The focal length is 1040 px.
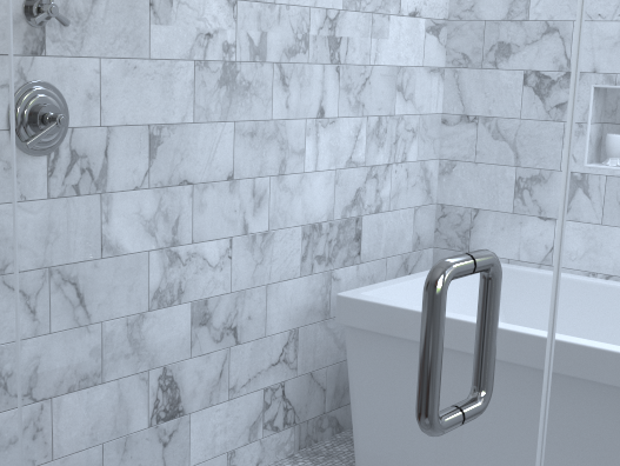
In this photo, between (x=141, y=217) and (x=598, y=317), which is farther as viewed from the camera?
(x=598, y=317)

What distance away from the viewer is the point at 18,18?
14.2ft

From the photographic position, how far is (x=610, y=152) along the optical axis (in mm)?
4939

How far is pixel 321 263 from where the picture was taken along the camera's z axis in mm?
4560

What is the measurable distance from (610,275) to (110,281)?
2250 millimetres

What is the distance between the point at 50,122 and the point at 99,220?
1.43ft

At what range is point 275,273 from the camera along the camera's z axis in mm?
4392

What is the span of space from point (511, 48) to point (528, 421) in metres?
2.07

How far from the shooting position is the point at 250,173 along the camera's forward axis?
176 inches

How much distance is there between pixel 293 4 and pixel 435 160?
1032 mm

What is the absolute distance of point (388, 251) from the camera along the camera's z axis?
15.9ft

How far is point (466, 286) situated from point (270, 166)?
3.47 feet

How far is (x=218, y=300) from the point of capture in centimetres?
419

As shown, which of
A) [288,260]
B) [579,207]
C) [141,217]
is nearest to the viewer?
[141,217]

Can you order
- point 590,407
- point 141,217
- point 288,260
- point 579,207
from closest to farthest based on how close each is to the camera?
point 590,407, point 141,217, point 288,260, point 579,207

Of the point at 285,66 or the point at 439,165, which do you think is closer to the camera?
the point at 285,66

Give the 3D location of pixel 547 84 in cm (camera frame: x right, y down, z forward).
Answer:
(114, -71, 509)

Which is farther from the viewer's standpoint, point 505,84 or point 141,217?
point 505,84

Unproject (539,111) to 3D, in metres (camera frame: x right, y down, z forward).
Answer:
(1.10, -0.58, 5.07)

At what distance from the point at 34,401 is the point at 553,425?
1929 millimetres

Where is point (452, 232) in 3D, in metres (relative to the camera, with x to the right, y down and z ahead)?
(0.68, 0.00, 5.04)

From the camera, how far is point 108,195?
13.6ft

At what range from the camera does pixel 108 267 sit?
403 cm
